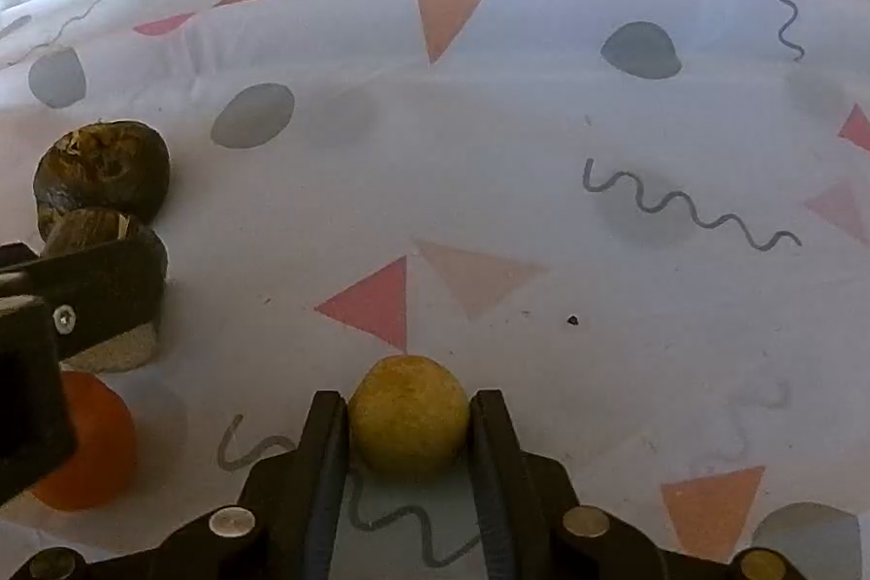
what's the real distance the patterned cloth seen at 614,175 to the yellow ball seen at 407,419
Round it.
Approx. 4 inches.
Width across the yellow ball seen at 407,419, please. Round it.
Approx. 1 inch.
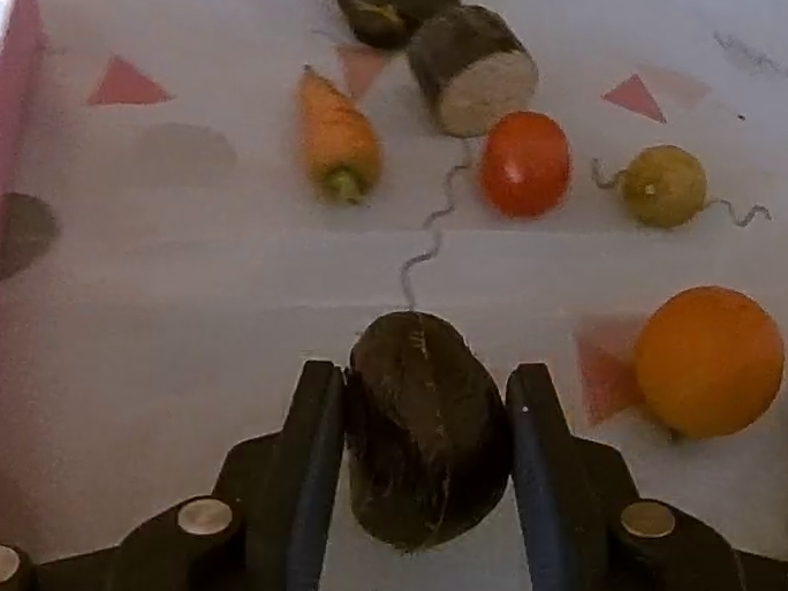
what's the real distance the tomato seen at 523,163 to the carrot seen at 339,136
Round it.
Approx. 2 inches.
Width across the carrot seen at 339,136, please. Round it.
Approx. 1 inch.
